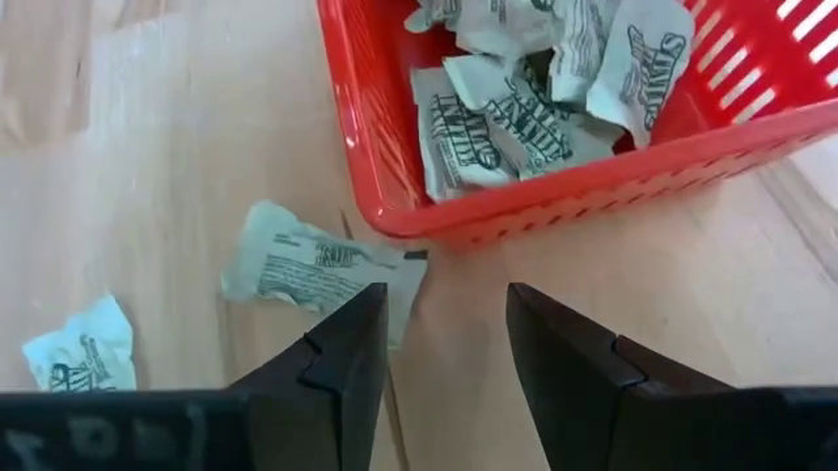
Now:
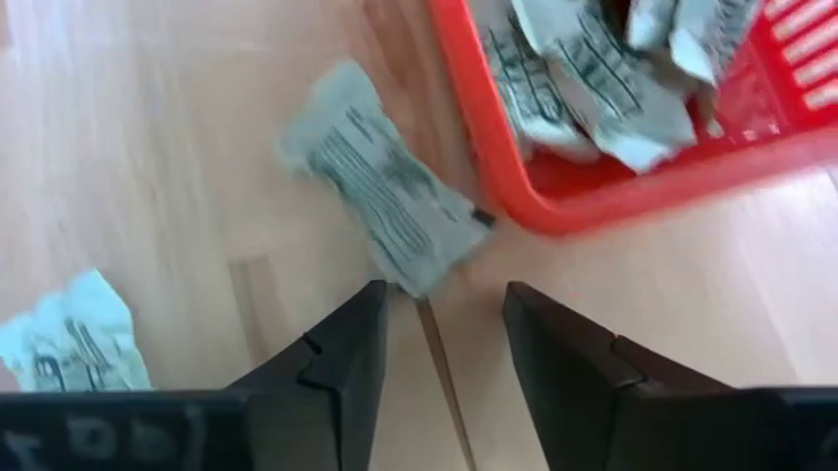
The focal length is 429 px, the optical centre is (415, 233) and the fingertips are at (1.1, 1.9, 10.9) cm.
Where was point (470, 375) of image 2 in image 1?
[420, 426]
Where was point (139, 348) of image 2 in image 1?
[133, 362]
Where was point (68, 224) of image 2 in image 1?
[100, 261]
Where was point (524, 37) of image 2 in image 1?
[460, 99]
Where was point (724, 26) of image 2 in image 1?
[648, 81]
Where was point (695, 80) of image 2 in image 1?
[617, 126]
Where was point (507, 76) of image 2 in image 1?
[448, 131]
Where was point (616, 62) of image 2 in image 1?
[542, 114]
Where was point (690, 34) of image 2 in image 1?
[607, 86]
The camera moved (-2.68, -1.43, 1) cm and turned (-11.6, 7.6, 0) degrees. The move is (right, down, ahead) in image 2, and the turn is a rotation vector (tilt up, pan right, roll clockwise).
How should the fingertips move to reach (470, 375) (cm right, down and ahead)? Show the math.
In image 1: (420, 426)
Lens distortion: small
Corrected for the turn = (420, 426) rotated by (11.6, -7.6, 0) degrees = (364, 330)
Parallax in x = 364 - 470 = -106 px
Pixels from centre = 364 - 415 = -51 px
Depth = (focal length · move right - pixels from centre · move ahead) / parallax = (429 · (-2.68) - (-51) · 1) / (-106) = (-1149.72 - (-51)) / (-106) = -1098.72 / (-106) = 10.4 cm
Right of the camera = (x - centre x) · depth / focal length = (470 - 415) · 10.4 / 429 = 1.3 cm
Down from the camera = (y - centre y) · depth / focal length = (375 - 233) · 10.4 / 429 = 3.4 cm
From the fingertips = (right, down, depth) - fingertips = (1.3, 3.4, 10.4) - (1.1, 1.9, 10.9) = (0.2, 1.5, -0.5) cm
Between the fingers? maybe
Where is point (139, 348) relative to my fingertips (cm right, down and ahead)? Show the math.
In image 1: (133, 362)
Lens distortion: small
Corrected for the turn = (133, 362) rotated by (11.6, -7.6, 0) degrees = (58, 280)
Parallax in x = 58 - 139 = -81 px
Pixels from centre = 58 - 415 = -357 px
Depth = (focal length · move right - pixels from centre · move ahead) / parallax = (429 · (-2.68) - (-357) · 1) / (-81) = (-1149.72 - (-357)) / (-81) = -792.72 / (-81) = 9.8 cm
Right of the camera = (x - centre x) · depth / focal length = (139 - 415) · 9.8 / 429 = -6.3 cm
Down from the camera = (y - centre y) · depth / focal length = (348 - 233) · 9.8 / 429 = 2.6 cm
From the fingertips = (right, down, depth) - fingertips = (-6.3, 2.6, 9.8) - (1.1, 1.9, 10.9) = (-7.4, 0.7, -1.1) cm
Between the fingers? no
